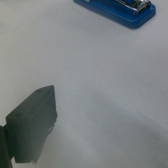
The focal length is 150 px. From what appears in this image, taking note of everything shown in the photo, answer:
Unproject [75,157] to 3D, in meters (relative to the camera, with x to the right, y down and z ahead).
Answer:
(-0.007, 0.060, 0.125)

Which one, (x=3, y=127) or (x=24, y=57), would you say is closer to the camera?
(x=3, y=127)

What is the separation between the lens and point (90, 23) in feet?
0.70

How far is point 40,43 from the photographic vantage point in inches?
8.38

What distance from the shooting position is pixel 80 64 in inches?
7.00

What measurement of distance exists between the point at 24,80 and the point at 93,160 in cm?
11.6

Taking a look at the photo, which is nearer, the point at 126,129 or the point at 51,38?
the point at 126,129

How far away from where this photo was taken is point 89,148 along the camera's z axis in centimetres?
12.6

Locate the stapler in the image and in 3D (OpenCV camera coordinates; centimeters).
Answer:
[115,10], at (4.3, -9.9, 19.9)

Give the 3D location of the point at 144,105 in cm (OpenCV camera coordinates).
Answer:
(5.6, 2.0, 13.4)

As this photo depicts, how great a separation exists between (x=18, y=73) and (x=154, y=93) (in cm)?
15.6

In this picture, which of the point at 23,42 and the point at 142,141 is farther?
the point at 23,42

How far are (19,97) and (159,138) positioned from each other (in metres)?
0.14

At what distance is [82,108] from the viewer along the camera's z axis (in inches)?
5.79

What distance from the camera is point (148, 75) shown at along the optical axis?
0.15 meters

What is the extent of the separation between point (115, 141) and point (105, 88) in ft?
0.17

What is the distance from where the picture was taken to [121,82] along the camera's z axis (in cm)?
15.3

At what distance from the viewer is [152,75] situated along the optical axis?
149 millimetres
